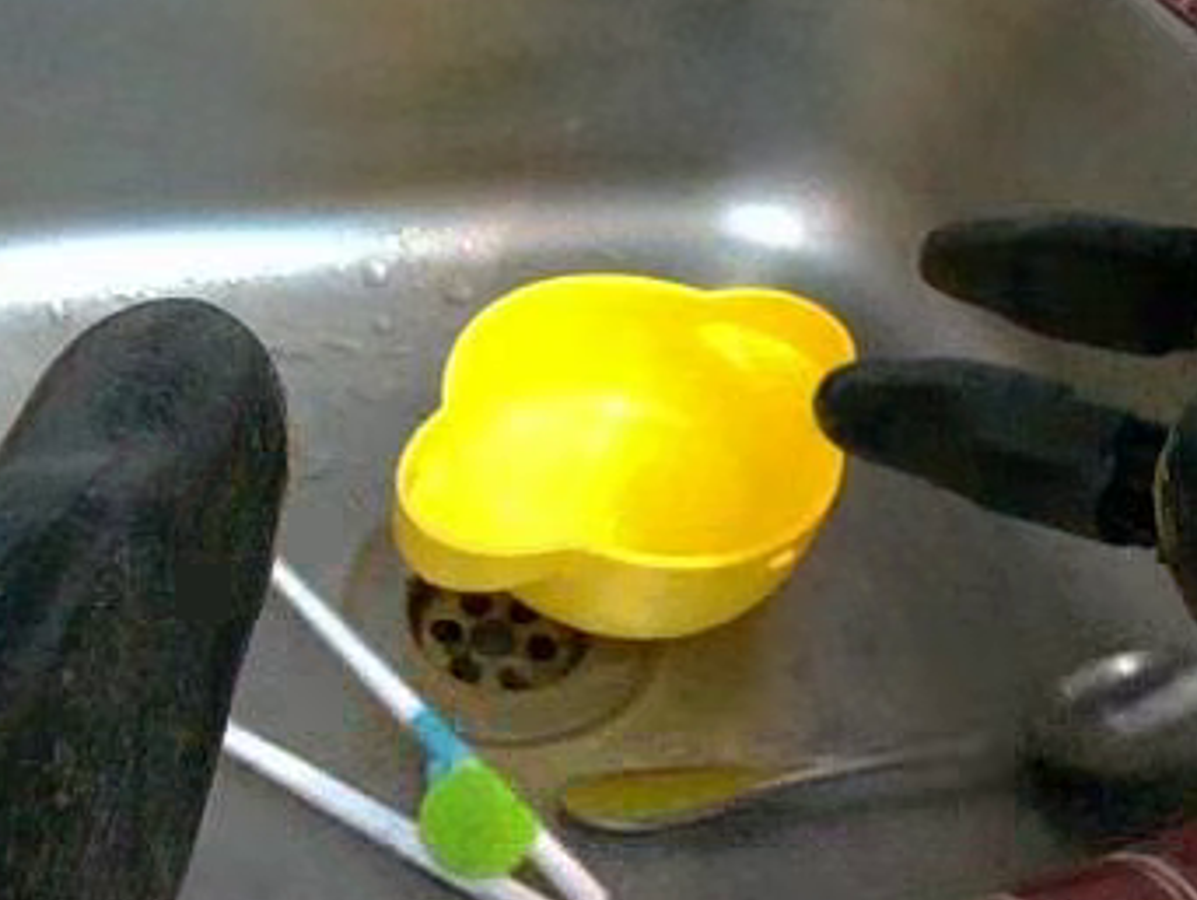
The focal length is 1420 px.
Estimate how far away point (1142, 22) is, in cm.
40.5
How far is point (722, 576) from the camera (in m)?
0.330
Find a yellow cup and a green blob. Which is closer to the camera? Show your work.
Yellow cup: at (628, 464), depth ~ 36.9 cm
Green blob: at (477, 828), depth ~ 30.9 cm
Comparison: 30.9 < 36.9
Closer: green blob
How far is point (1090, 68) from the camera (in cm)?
42.0
